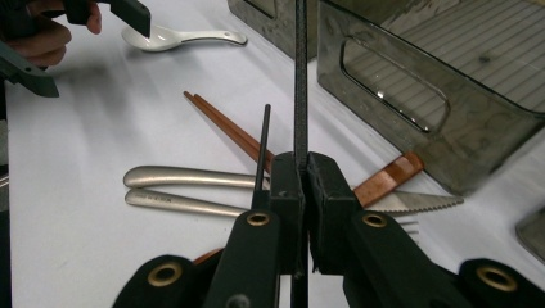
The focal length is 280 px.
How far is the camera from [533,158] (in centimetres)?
18.3

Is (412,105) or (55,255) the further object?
(412,105)

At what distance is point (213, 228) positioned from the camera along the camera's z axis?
7.14 inches

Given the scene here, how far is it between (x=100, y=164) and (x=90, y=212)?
0.043 meters

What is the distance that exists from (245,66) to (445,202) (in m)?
0.209

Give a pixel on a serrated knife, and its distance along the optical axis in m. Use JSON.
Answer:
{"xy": [415, 204], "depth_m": 0.172}

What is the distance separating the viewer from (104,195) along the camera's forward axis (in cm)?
20.8

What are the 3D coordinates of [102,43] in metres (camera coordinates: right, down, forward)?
(-0.209, -0.136, 0.340)

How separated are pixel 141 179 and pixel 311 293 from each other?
14.0 centimetres

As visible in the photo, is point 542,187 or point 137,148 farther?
point 137,148

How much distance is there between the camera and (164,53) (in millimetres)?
310

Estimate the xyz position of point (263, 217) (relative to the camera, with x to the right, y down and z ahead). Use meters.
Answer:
(-0.002, 0.016, 0.069)

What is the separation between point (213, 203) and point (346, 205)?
0.132 metres

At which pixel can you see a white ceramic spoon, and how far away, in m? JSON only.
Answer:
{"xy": [173, 36], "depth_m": 0.305}

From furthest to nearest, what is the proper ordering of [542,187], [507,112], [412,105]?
1. [412,105]
2. [542,187]
3. [507,112]

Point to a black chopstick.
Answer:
(298, 84)

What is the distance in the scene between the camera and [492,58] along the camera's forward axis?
24.2 cm

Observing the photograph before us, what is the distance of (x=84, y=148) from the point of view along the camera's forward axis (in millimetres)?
239

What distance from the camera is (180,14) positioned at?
0.356 metres

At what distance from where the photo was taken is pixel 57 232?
0.195m
